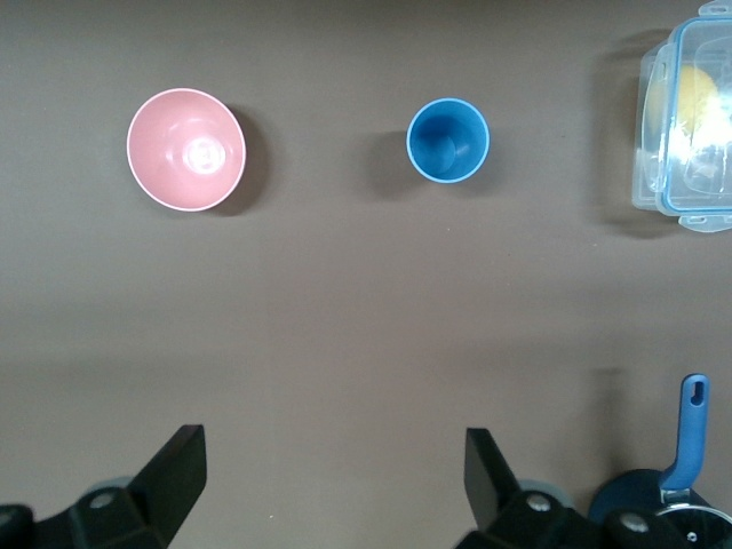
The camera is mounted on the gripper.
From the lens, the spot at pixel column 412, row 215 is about 562 millimeters away.
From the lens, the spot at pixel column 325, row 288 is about 578 millimeters away.
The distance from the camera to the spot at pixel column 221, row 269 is 576 millimeters.
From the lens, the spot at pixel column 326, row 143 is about 550 millimeters away.
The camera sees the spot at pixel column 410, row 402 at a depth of 601 millimeters.
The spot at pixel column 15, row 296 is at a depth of 584 millimeters.
